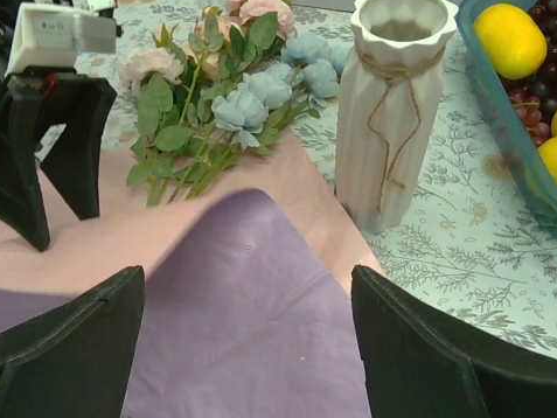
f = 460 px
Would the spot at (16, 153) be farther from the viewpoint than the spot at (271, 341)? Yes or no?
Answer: No
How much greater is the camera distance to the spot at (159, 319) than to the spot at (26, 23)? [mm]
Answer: 151 millimetres
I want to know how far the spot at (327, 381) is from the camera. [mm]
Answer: 372 millimetres
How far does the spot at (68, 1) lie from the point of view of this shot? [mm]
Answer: 372 millimetres
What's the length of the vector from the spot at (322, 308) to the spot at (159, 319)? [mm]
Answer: 154 millimetres
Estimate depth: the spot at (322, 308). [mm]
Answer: 380 millimetres
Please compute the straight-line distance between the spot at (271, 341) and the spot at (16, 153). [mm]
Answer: 245 millimetres
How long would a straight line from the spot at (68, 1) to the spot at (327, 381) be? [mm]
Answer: 379 millimetres
